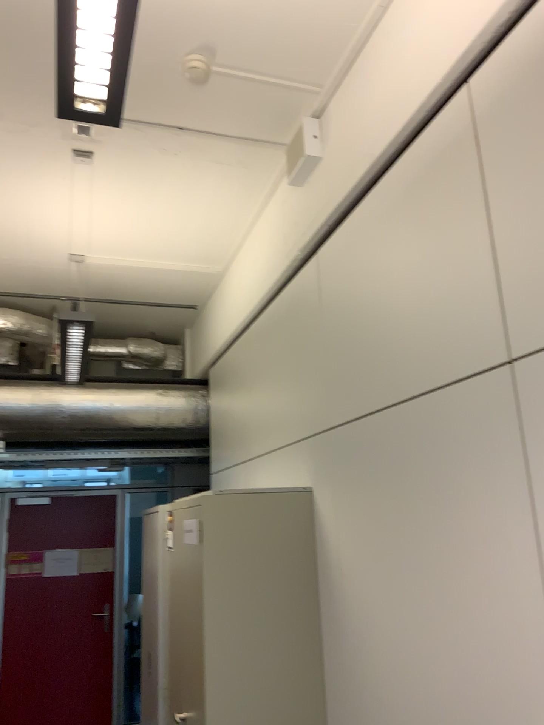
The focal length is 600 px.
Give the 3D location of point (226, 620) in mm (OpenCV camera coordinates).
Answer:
(-179, 1076, 2451)

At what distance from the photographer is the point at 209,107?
2.67 m

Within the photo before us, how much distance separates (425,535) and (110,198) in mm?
2456

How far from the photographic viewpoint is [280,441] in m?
3.26

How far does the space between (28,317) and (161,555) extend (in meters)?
2.18

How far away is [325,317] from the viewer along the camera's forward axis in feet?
8.96

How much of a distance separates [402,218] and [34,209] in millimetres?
2278

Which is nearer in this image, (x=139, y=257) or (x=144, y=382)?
(x=139, y=257)

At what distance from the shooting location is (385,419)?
216cm

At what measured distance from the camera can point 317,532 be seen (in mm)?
2670

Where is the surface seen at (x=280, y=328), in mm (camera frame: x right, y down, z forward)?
(53, -143, 3307)

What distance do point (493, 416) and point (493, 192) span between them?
0.60 meters

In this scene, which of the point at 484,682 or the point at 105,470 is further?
the point at 105,470

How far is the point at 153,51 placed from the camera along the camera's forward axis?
235 centimetres

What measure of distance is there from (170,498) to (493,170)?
3.97 m

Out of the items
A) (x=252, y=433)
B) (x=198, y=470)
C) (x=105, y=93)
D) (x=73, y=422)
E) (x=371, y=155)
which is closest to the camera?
(x=105, y=93)

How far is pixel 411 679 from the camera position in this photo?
6.29 feet

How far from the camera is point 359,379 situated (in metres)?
2.37

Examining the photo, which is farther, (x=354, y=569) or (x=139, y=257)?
(x=139, y=257)

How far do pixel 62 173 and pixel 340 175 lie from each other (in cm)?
146

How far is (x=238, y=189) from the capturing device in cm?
334

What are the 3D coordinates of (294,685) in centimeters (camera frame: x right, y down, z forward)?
(10, 134, 245)

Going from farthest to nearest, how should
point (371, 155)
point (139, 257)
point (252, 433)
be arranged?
point (139, 257), point (252, 433), point (371, 155)
